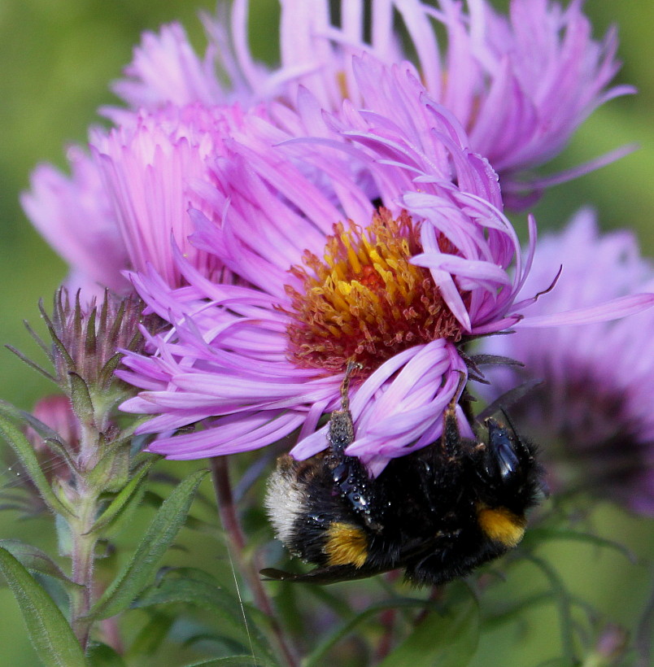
Query: Length of the straight line joining the purple aster flower at x=333, y=280 and the bumblebee at x=406, y=505? Tell me briefly.
Result: Approximately 1.8 cm.
Query: For a two-finger grasp, how wide is the purple aster flower at x=333, y=280? Tell me briefly.
Result: 3.0 cm wide.
